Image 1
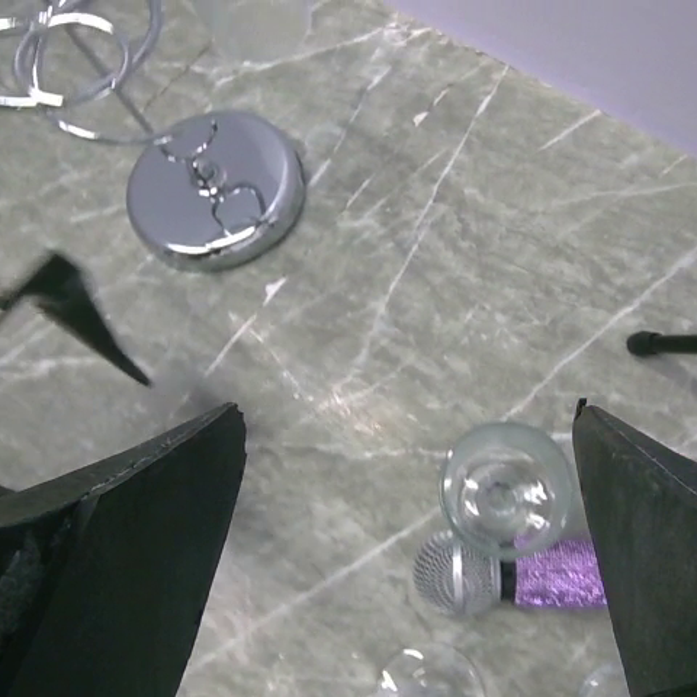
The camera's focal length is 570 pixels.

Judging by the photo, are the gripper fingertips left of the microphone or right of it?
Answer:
left
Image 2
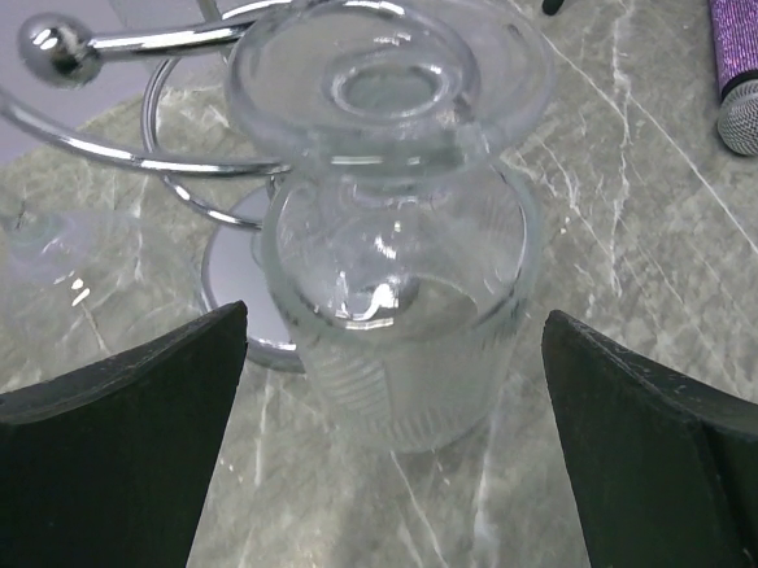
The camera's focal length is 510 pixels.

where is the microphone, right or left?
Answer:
right
